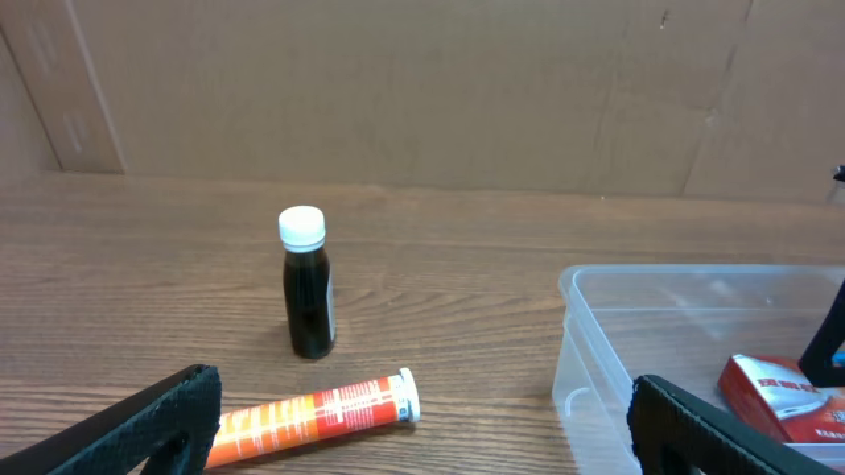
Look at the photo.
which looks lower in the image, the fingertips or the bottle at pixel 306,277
The fingertips

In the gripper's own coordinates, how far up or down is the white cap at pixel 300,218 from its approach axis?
Down by 0.041 m

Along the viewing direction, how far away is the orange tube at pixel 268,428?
About 0.246 m

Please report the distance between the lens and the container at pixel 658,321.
About 0.282 m

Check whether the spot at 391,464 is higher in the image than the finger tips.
No

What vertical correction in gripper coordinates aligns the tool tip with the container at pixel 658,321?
Down by 0.101 m

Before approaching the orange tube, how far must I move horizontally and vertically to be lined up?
Left by 0.090 m; down by 0.134 m

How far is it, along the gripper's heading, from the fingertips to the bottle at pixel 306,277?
About 0.179 m

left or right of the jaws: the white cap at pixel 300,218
Left

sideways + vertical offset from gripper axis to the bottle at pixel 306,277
Left by 0.080 m; down by 0.079 m

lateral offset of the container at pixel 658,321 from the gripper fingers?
Right by 0.155 m

